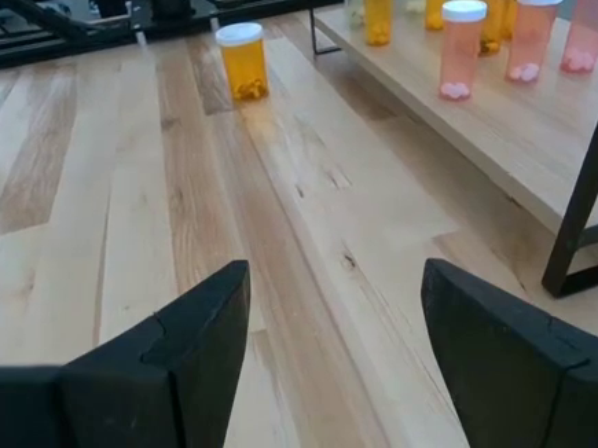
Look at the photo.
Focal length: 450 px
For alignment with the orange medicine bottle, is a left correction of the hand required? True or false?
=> true
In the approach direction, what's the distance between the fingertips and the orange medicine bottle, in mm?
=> 359
